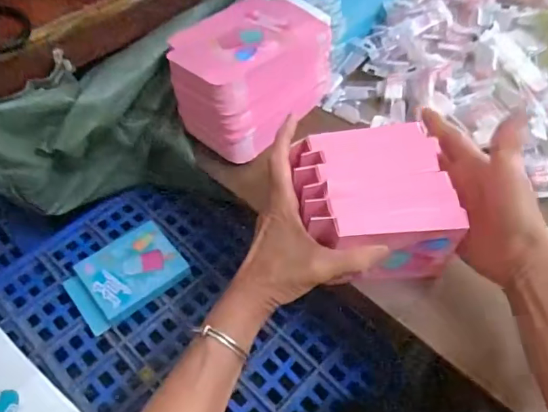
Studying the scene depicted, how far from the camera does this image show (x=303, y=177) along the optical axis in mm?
392

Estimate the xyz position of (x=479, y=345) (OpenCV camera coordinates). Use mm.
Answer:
(170, 115, 392)

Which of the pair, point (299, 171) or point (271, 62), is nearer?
point (299, 171)

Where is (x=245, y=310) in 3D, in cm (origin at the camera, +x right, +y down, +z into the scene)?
(-2.2, 8.2, 37.3)

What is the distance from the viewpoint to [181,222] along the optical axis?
1.989 feet

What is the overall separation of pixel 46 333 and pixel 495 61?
58.2 centimetres

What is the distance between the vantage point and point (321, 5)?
530mm

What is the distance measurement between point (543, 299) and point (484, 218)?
0.07m

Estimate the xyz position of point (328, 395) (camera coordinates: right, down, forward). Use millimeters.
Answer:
(56, 196, 490)

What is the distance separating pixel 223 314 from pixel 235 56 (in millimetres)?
236

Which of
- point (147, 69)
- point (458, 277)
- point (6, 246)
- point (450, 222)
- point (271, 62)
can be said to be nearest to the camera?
point (450, 222)

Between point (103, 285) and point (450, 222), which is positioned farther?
point (103, 285)

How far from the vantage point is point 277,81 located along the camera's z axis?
0.47 meters

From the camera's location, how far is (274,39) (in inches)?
18.29

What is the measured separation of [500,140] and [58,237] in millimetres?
502

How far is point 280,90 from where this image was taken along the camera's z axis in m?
0.48

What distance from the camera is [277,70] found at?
458mm

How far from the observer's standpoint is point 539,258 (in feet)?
1.08

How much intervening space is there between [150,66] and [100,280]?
0.24 metres

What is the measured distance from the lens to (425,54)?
0.57 meters

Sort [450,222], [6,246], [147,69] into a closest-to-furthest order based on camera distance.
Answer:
1. [450,222]
2. [147,69]
3. [6,246]

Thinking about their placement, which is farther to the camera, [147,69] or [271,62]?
[147,69]

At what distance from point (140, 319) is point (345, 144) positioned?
0.30m
